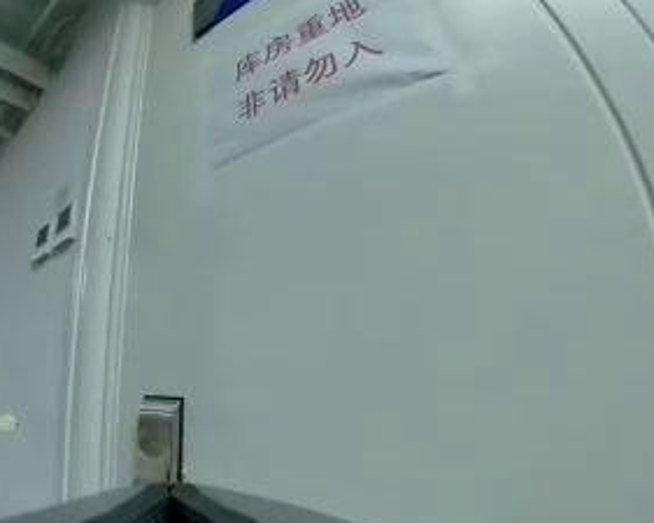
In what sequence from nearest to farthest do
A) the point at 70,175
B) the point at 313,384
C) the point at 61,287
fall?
the point at 313,384 → the point at 61,287 → the point at 70,175

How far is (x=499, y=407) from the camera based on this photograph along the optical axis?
0.24m

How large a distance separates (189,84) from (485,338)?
0.53m

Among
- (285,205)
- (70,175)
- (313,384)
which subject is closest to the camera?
(313,384)

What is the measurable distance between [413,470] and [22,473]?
0.72 metres

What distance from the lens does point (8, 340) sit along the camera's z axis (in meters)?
0.60

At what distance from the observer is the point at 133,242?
46.5cm

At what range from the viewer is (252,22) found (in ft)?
1.60

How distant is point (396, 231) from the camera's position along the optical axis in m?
0.32

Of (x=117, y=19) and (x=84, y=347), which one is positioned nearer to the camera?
(x=84, y=347)

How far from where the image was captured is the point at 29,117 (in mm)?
1008

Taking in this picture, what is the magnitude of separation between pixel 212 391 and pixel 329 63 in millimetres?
383

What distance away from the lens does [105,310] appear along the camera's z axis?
434 mm

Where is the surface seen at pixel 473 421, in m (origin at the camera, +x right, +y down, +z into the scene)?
(0.110, 0.107, 0.247)

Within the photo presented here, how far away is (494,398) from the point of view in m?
0.25

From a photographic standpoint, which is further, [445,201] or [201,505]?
[445,201]

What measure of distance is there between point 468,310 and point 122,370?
408 millimetres

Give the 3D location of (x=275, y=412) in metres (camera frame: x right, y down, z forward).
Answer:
(-0.040, 0.136, 0.303)

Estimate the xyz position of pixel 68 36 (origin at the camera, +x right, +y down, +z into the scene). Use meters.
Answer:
(-0.876, -0.929, 1.010)

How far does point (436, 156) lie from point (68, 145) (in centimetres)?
81.8

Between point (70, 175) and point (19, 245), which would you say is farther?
point (19, 245)

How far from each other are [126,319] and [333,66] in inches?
16.19

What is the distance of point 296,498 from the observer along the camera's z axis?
26.8 cm
